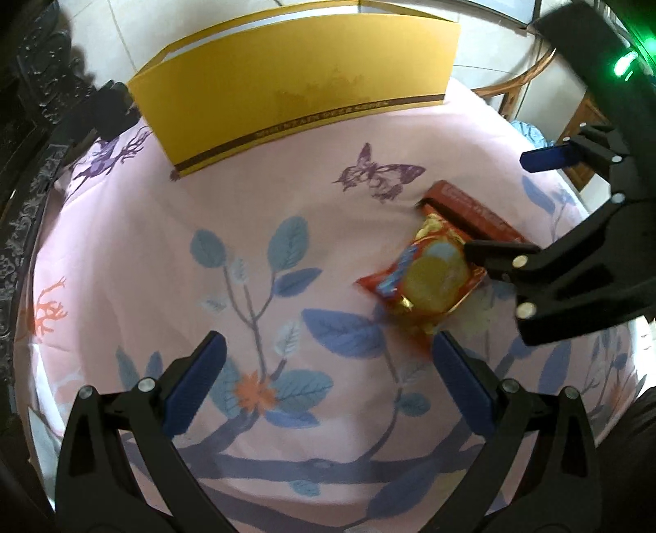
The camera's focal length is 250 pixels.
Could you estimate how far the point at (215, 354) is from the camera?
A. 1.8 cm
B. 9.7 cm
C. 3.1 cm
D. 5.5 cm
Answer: B.
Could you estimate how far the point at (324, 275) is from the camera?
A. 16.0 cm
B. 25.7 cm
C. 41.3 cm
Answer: A.
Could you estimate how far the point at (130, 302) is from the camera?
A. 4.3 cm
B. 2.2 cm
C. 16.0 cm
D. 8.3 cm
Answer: C.
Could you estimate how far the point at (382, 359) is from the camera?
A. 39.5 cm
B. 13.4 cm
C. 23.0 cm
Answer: B.
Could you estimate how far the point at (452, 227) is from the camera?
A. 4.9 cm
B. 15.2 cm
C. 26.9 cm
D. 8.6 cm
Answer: B.
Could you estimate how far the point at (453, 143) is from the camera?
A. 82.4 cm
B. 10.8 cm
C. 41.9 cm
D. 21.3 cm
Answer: D.
